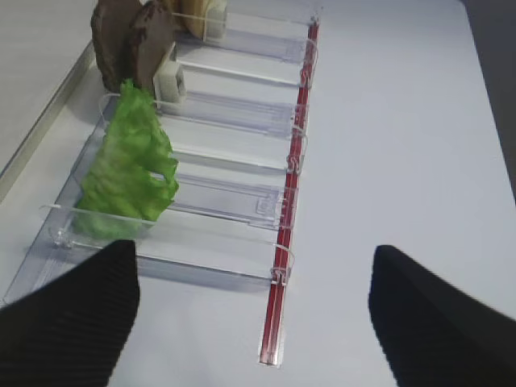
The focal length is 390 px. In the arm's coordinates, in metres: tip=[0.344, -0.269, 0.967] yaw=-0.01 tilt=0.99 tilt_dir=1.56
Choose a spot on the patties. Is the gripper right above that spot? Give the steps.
Patties: pixel (133, 44)
Where the gripper would land: (255, 368)
Gap right in the picture ≈ -0.099 m
Gap up in the picture ≈ 0.216 m
Picture right, in the arm's axes = (cos(yaw), sin(yaw)) = (cos(-0.01), sin(-0.01)) = (1.000, -0.010)
Picture up, in the arm's axes = (-sin(yaw), cos(yaw)) = (0.010, 1.000)
Move = gap right × picture right + gap up × picture up = -0.099 × (1.000, -0.010) + 0.216 × (0.010, 1.000) = (-0.097, 0.217) m
Goal = tip + move = (0.344, -0.269) + (-0.097, 0.217) = (0.247, -0.052) m
Distance to move = √((-0.097)² + 0.217²) = 0.238 m
Lined up (within 0.02 m)? 0.238 ≥ 0.02, so no
